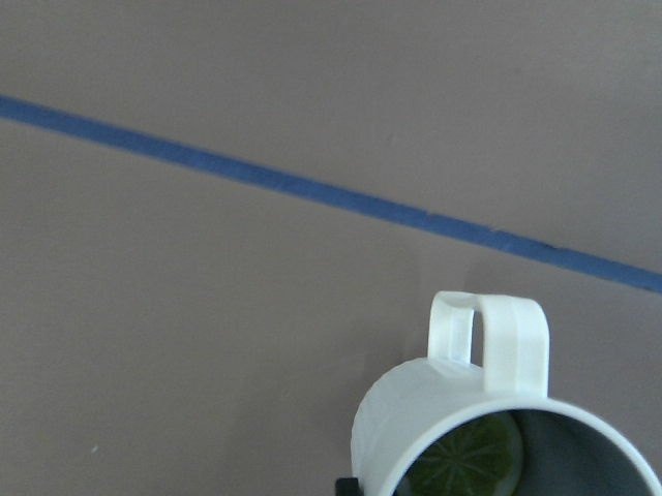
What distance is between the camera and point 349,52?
250 millimetres

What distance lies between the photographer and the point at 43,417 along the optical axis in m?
0.231

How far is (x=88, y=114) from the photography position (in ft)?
0.791

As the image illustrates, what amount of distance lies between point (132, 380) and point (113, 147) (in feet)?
0.382

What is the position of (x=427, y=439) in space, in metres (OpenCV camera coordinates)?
(0.029, 0.058, 0.147)

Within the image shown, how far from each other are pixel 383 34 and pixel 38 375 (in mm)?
243

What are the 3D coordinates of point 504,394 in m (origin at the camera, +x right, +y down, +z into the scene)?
(0.058, 0.049, 0.163)

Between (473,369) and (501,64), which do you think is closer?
(473,369)

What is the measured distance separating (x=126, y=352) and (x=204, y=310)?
0.042 metres

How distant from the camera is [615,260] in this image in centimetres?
25.2

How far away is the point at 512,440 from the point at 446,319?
0.056 metres

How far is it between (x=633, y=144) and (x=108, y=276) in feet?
0.922

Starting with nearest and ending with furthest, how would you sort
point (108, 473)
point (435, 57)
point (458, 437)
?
point (458, 437) → point (108, 473) → point (435, 57)

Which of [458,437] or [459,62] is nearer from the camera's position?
[458,437]

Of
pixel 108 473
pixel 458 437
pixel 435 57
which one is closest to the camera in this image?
pixel 458 437

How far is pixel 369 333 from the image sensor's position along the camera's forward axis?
0.796 feet

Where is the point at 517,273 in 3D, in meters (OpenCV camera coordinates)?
(0.096, 0.012, 0.247)

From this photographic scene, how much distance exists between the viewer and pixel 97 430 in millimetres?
232

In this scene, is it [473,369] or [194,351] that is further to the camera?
[194,351]

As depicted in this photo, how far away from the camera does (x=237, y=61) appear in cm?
24.8

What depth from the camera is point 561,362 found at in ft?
0.805

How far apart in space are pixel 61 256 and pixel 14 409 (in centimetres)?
7.6

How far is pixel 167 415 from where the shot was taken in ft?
0.769
